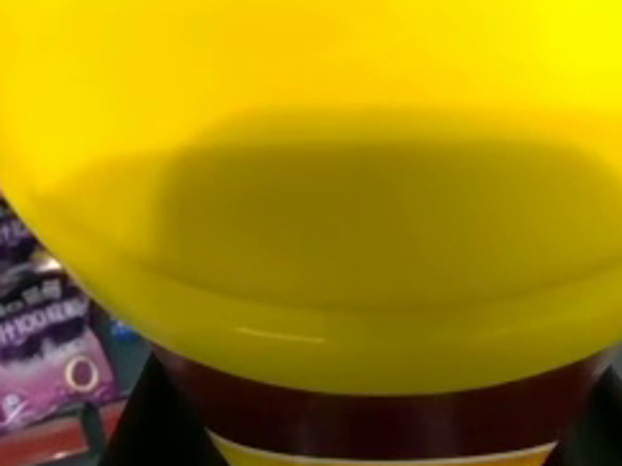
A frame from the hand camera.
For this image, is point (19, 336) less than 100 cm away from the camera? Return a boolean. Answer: True
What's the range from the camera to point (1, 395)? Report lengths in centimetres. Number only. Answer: 70.7
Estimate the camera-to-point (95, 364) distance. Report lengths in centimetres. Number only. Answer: 72.6
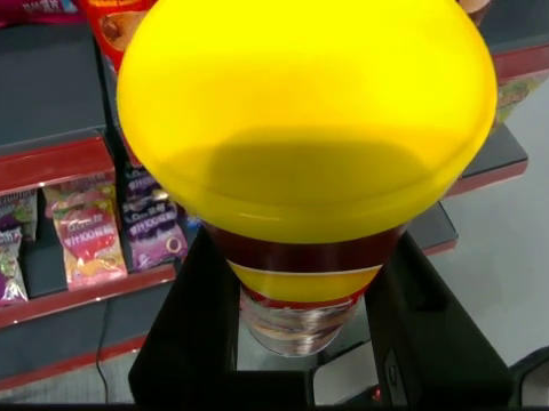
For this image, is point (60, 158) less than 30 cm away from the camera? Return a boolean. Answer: False
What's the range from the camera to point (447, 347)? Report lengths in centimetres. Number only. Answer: 6.4
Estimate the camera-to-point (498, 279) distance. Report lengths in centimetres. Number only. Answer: 122.1
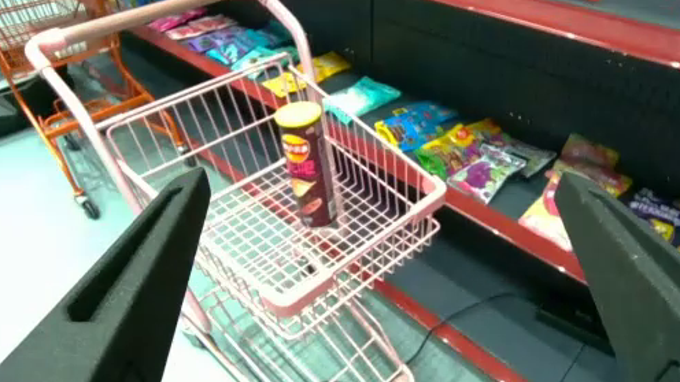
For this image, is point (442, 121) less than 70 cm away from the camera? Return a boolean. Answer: False
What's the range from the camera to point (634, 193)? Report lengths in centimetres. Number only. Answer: 90.6
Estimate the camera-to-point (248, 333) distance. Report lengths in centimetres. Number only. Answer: 129.0
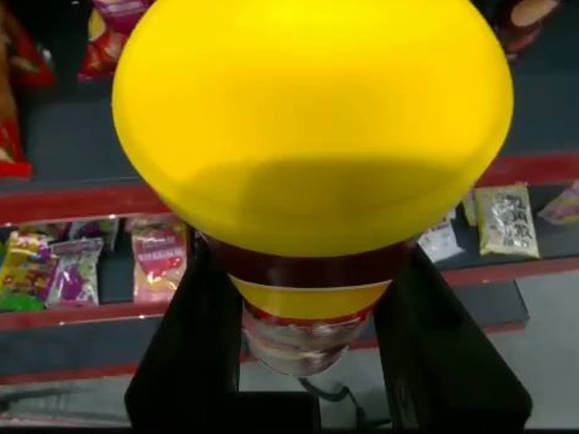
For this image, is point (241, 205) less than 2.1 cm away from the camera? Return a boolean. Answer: False
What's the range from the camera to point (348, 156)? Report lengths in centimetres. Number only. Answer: 5.3
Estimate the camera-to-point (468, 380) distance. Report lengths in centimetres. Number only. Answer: 6.3
